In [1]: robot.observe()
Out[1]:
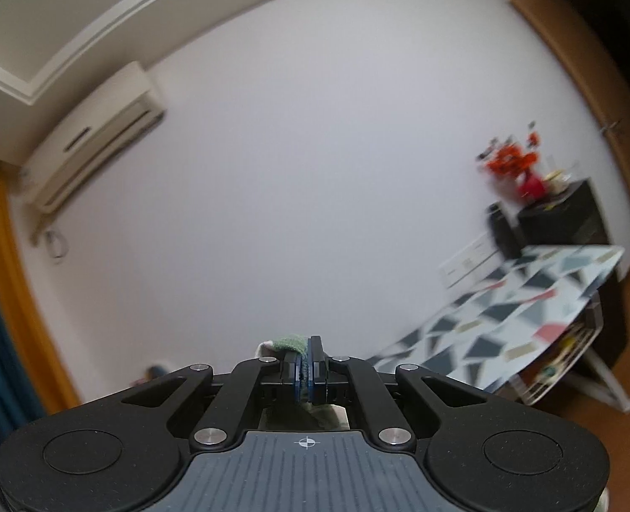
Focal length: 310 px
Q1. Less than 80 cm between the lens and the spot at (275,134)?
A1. No

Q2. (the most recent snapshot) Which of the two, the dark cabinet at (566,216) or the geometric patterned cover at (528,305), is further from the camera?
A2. The dark cabinet

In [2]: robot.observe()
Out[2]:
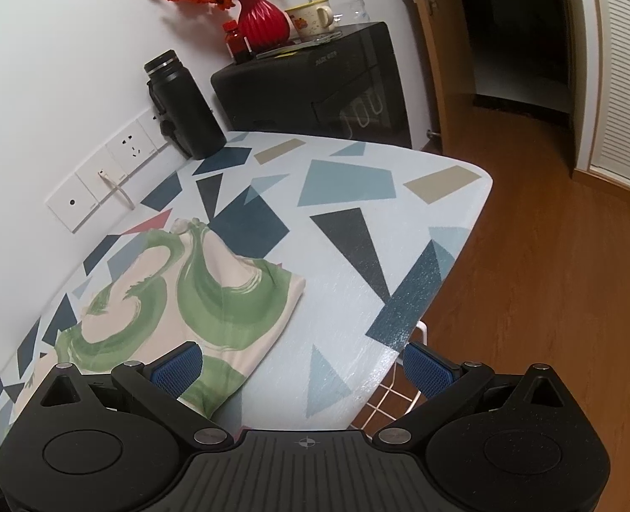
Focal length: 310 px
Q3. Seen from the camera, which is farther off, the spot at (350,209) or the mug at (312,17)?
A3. The mug at (312,17)

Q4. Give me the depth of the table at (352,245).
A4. 32.4 cm

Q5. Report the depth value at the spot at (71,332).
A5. 35.6 cm

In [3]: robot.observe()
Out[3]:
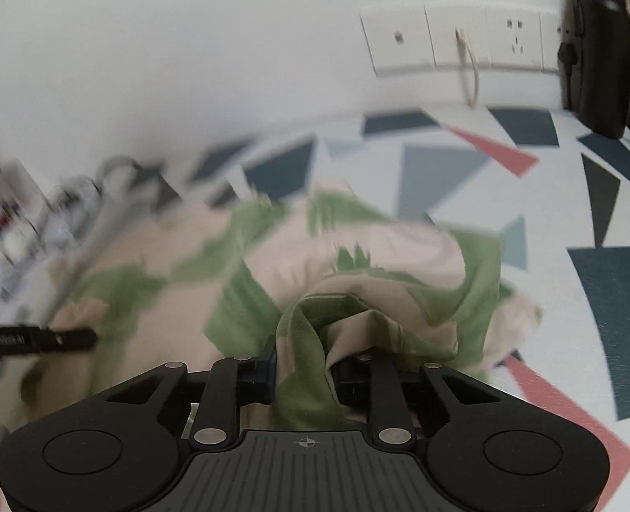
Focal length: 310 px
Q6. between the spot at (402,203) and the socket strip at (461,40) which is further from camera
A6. The socket strip at (461,40)

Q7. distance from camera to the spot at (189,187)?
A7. 43.5 cm

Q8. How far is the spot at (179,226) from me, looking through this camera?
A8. 36.3 cm

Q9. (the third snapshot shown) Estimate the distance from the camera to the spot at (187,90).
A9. 44.6 cm

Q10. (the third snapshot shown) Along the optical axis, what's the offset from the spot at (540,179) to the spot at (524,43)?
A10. 4.0 cm

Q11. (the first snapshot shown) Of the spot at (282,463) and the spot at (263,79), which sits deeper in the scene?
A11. The spot at (263,79)

